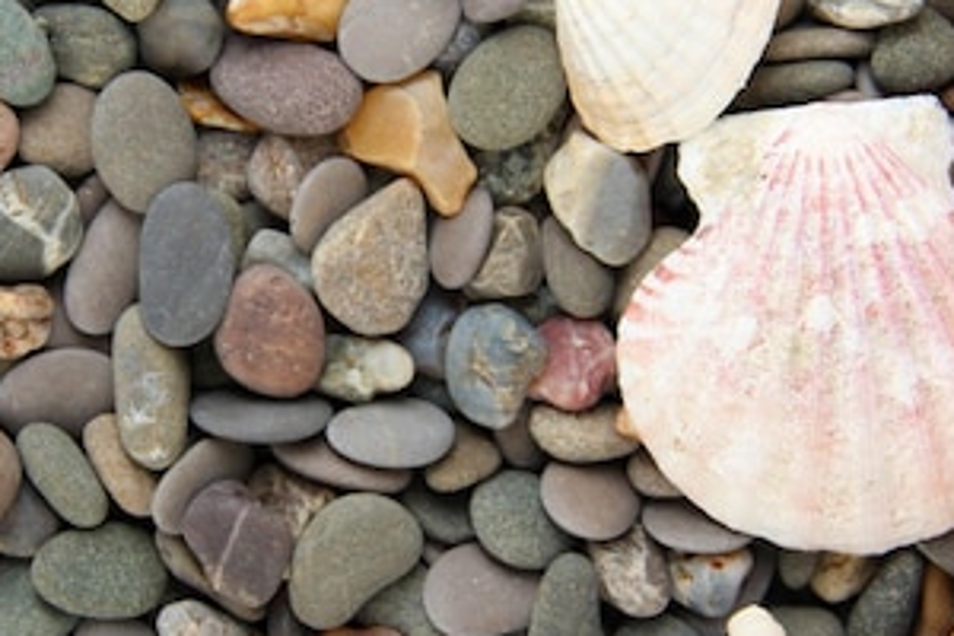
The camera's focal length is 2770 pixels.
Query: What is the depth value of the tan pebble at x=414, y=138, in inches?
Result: 15.8in
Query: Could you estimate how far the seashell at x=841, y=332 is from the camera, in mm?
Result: 389mm
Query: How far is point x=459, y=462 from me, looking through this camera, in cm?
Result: 40.4cm
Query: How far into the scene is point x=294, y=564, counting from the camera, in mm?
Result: 401mm
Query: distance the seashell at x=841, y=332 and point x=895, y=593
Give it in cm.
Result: 4.1cm
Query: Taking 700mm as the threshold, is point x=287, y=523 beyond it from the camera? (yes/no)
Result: no
